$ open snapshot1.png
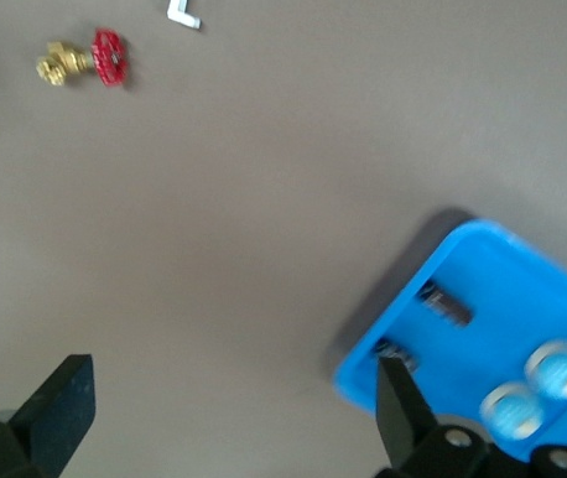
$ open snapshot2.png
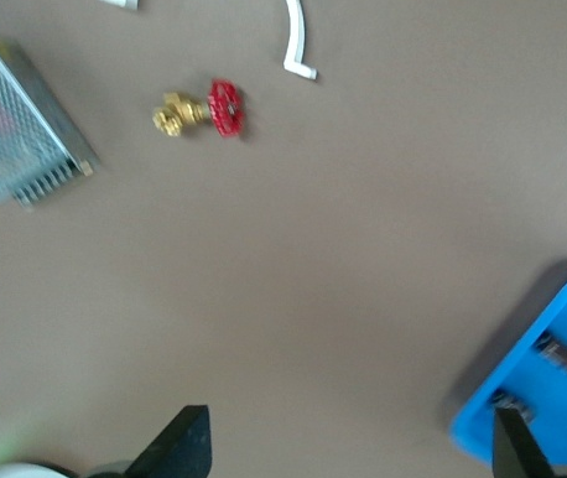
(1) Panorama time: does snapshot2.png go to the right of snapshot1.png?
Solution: no
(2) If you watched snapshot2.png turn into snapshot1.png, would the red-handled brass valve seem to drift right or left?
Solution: left
